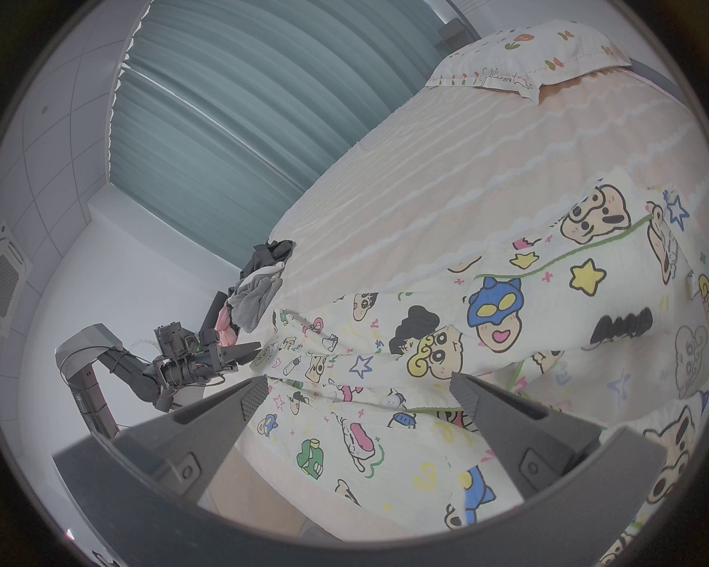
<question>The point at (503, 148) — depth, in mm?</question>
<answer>185 millimeters</answer>
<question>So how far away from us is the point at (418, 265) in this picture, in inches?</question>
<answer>8.4 inches</answer>
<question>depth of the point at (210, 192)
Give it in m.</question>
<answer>1.531 meters</answer>
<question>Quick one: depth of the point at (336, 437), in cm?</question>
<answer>16.0 centimeters</answer>
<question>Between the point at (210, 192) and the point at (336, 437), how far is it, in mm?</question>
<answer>2256 millimeters</answer>
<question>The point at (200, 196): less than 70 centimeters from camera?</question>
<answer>Nope</answer>
